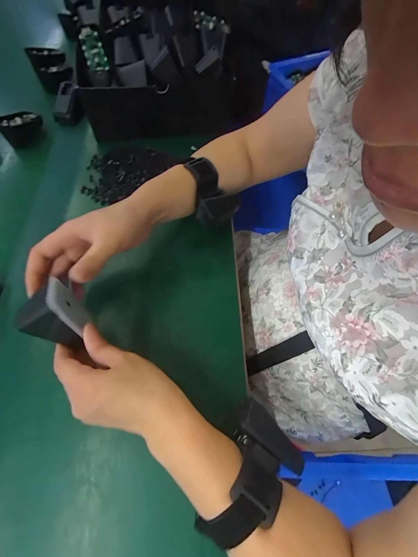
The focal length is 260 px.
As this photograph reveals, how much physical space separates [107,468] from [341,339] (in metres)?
0.25

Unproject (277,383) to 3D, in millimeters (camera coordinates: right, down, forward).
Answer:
(98, 151, 370)

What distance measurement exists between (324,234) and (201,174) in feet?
0.54

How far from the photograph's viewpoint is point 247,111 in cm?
75.1

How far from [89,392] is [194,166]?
0.27 metres

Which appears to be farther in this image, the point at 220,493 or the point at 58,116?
the point at 58,116

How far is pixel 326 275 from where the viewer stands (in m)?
0.24

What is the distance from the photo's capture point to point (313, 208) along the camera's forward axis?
25.5 centimetres

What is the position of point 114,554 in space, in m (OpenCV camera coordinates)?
(-0.083, 0.244, 0.228)

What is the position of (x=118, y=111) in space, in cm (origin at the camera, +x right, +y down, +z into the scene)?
(-14.0, -25.9, 40.0)

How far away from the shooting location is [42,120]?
0.42 metres

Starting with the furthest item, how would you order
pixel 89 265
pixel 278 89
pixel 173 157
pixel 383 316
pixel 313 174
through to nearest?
pixel 278 89
pixel 173 157
pixel 313 174
pixel 89 265
pixel 383 316

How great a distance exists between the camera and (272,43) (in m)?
0.66

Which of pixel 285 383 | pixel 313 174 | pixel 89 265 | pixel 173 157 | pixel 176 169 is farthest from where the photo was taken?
pixel 173 157

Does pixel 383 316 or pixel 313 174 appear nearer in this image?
pixel 383 316

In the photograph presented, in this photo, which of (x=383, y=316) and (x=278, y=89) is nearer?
(x=383, y=316)

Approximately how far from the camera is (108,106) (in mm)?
389

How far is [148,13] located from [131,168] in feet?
0.78

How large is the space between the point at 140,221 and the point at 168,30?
35.2 cm

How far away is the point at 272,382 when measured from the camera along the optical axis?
1.225ft

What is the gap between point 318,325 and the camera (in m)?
0.23

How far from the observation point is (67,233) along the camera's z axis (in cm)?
25.4

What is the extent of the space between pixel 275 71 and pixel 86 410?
79.2cm
